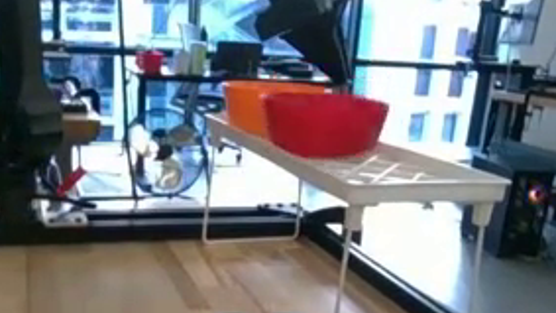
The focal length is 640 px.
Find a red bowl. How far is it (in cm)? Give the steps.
Location: (329, 123)
Endpoints: (264, 125), (384, 125)
Span in pixels = 384 - 264 = 120 px
Real span ≈ 10.8 cm
Distance from the camera = focal length * real span / span in pixels = 640 * 10.8 / 120 = 57.6 cm
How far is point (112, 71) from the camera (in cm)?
362.0
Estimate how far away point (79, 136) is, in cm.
167.3
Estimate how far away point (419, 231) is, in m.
4.06
